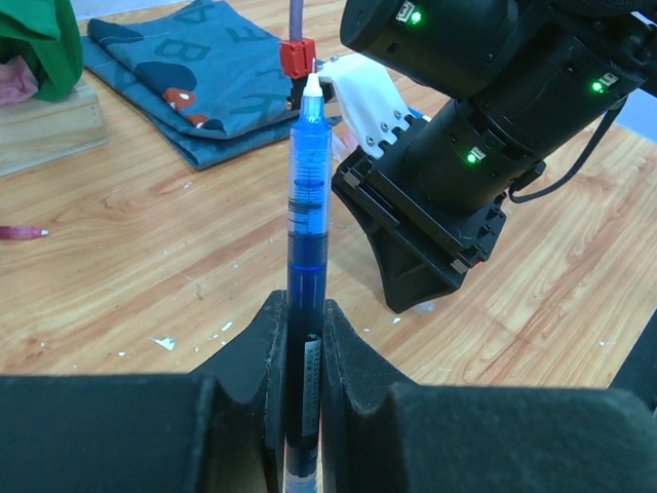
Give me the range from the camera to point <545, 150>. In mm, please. 212 mm
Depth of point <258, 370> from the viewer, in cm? 8.3 cm
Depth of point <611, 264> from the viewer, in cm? 41.6 cm
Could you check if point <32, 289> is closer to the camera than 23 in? yes
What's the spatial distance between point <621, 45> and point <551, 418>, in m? 0.205 m
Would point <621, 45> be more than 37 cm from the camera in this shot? no
